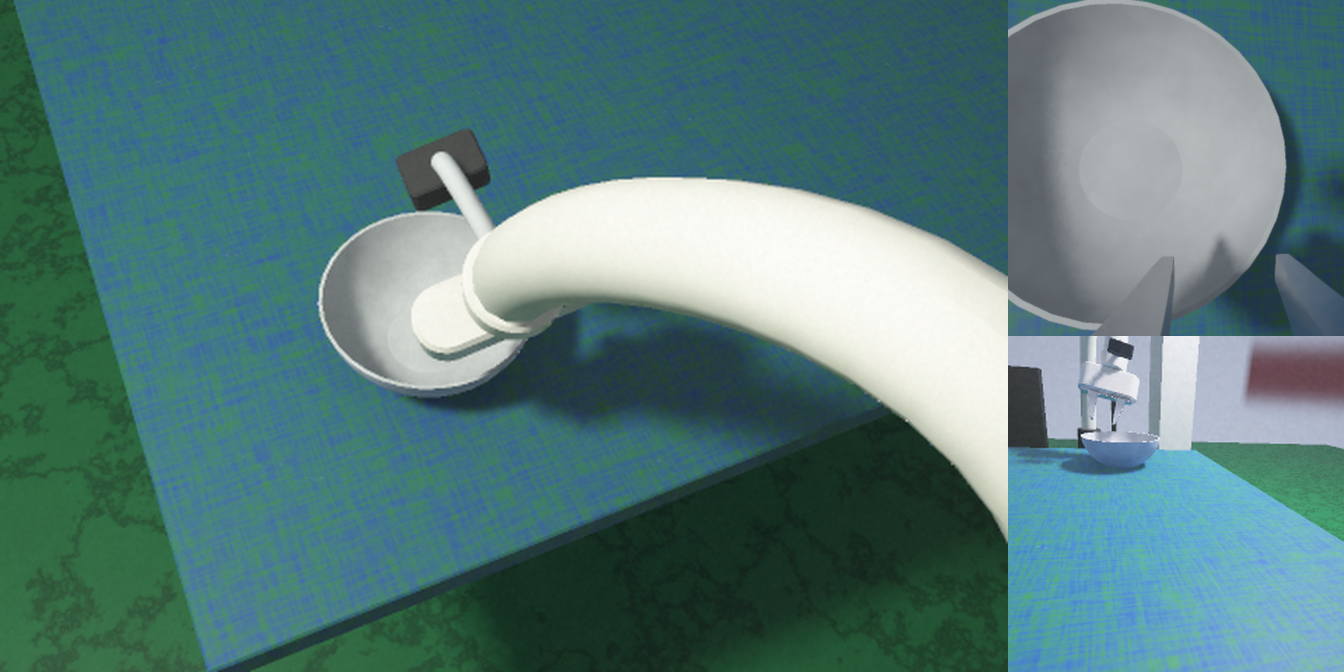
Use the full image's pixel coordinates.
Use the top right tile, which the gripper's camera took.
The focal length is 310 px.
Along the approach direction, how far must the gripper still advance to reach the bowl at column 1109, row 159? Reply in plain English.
The bowl at column 1109, row 159 lies ahead of the gripper tips, along the gripper axis, by 9.4cm.
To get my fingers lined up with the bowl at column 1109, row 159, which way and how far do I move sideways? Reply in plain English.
The lateral move that lines the hand up with the bowl at column 1109, row 159 is 7.5cm left.
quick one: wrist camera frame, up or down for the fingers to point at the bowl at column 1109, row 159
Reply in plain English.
For the jaws to point directly at the bowl at column 1109, row 159, the camera frame direction is up.
